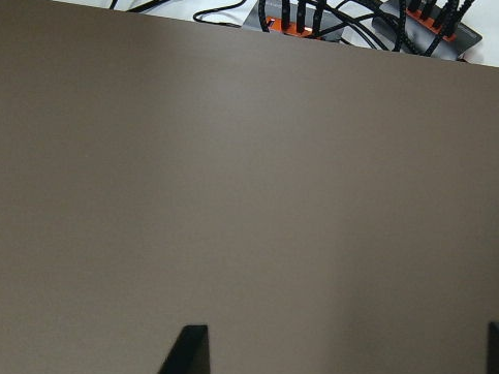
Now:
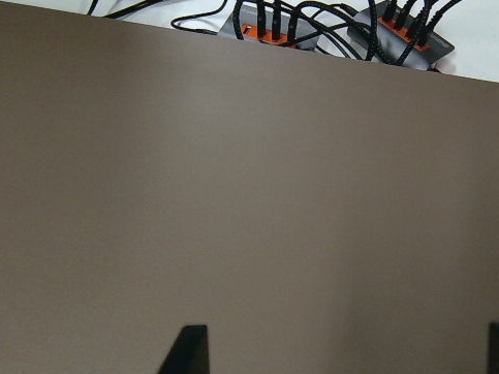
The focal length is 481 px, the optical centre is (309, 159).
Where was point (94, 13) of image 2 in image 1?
[116, 8]
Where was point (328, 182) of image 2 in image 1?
[360, 176]
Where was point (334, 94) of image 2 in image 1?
[363, 86]
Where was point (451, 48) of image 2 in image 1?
[479, 38]
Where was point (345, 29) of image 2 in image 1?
[370, 20]
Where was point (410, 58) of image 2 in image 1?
[439, 48]
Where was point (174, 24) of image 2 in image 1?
[196, 17]
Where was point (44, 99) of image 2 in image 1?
[71, 95]
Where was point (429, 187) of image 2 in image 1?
[464, 180]
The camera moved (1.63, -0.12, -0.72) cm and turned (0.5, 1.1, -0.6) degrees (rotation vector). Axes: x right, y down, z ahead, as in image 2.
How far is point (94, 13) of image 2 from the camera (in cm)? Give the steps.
Match in image 1: (116, 8)
Lens distortion: small
Corrected for the turn = (116, 8) rotated by (-0.5, -1.1, 0.6) degrees = (107, 9)
Parallax in x = 107 - 94 = 13 px
Pixels from centre = 107 - 309 = -202 px
Depth = (focal length · move right - pixels from centre · move ahead) / parallax = (481 · 1.63 - (-202) · (-0.72)) / 13 = (784.03 - 145.44) / 13 = 638.59 / 13 = 49.1 cm
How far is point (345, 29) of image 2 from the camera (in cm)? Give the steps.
Match in image 1: (370, 20)
Lens distortion: small
Corrected for the turn = (370, 20) rotated by (-0.5, -1.1, 0.6) degrees = (362, 25)
Parallax in x = 362 - 345 = 17 px
Pixels from centre = 362 - 309 = 53 px
Depth = (focal length · move right - pixels from centre · move ahead) / parallax = (481 · 1.63 - 53 · (-0.72)) / 17 = (784.03 - (-38.16)) / 17 = 822.19 / 17 = 48.4 cm
